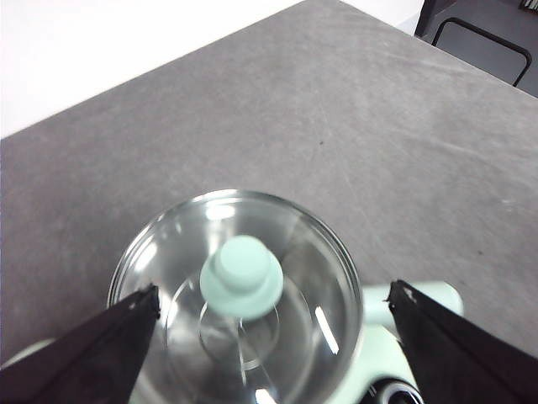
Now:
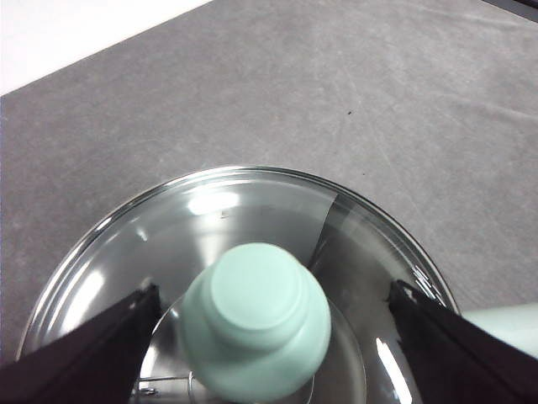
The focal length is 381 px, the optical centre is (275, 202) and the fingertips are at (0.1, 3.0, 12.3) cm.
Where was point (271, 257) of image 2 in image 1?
[252, 242]
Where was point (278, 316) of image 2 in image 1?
[254, 271]
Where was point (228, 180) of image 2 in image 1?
[227, 199]
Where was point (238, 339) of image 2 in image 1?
[234, 282]
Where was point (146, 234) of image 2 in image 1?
[181, 229]
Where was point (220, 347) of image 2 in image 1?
[224, 287]
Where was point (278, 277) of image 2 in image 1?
[255, 252]
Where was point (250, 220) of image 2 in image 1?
[241, 224]
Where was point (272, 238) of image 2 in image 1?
[254, 235]
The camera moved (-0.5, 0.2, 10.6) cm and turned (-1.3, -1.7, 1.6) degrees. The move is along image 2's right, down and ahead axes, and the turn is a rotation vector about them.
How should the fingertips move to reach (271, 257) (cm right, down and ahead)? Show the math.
Match in image 1: (252, 242)
Lens distortion: small, but the shift is too small to rely on once the turn is undone
Estimated depth ≈ 11.2 cm
Right of the camera = (x - centre x) × depth / focal length = (271 - 275) × 11.2 / 381 = -0.1 cm
Down from the camera = (y - centre y) × depth / focal length = (257 - 202) × 11.2 / 381 = 1.6 cm
Offset = (right, down, depth) - fingertips = (-0.1, 1.6, 11.2) - (0.1, 3.0, 12.3) = (-0.2, -1.4, -1.1) cm
Between the fingers? maybe
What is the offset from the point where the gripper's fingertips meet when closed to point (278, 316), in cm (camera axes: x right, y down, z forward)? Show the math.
Match in image 1: (254, 271)
Lens distortion: small
Corrected for the turn = (254, 271) rotated by (1.3, 1.7, -1.6) degrees = (267, 262)
Disparity in y = 262 - 316 = -54 px
Pixels from centre = 262 - 202 = 60 px
Depth = (focal length × move down - pixels from centre × move ahead) / disparity = (381 × 0.2 - 60 × 10.6) / (-54) = (76.2 - 636) / (-54) = -559.8 / (-54) = 10.4 cm
Right of the camera = (x - centre x) × depth / focal length = (278 - 275) × 10.4 / 381 = 0.1 cm
Down from the camera = (y - centre y) × depth / focal length = (316 - 202) × 10.4 / 381 = 3.1 cm
Offset = (right, down, depth) - fingertips = (0.1, 3.1, 10.4) - (0.1, 3.0, 12.3) = (0.0, 0.1, -1.9) cm
Between the fingers? yes
